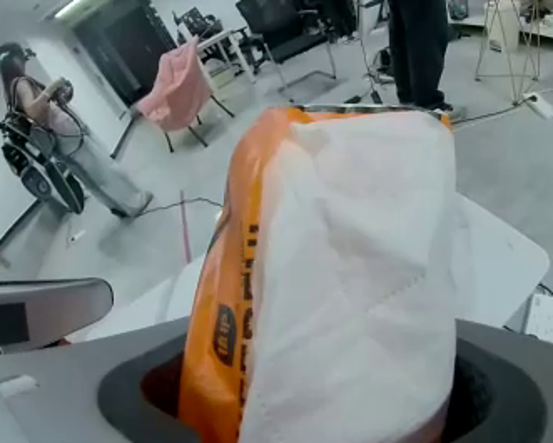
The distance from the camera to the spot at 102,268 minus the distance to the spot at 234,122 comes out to -0.6 m.
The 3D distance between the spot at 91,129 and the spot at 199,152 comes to 2.6 m.
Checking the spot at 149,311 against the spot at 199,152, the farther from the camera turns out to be the spot at 199,152.
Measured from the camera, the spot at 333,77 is 2.1 m away.
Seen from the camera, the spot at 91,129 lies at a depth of 3.4 m.
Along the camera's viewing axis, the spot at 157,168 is 2.4 m out.
